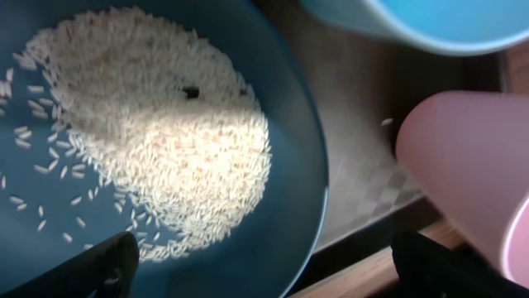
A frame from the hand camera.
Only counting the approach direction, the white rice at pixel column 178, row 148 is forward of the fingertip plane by 0.06 metres.
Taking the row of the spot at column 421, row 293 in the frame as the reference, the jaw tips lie above it.
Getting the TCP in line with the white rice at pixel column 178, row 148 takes 0.05 metres left and 0.01 metres up.
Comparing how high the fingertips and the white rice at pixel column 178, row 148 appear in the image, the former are lower.
